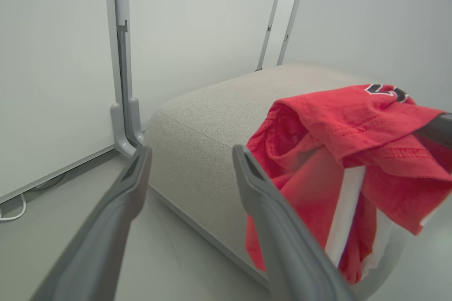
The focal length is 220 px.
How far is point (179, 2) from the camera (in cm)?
79.0
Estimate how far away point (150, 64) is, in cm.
80.9
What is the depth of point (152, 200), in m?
0.712
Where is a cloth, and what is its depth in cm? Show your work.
Location: (339, 151)
Edge pixels: (317, 92), (420, 231)
Size in the image = sqrt((420 - 317)^2 + (231 - 92)^2) = 173 px
True size: about 11.5 cm
Depth = focal length * true size / size in the image = 220 * 11.5 / 173 = 14.6 cm
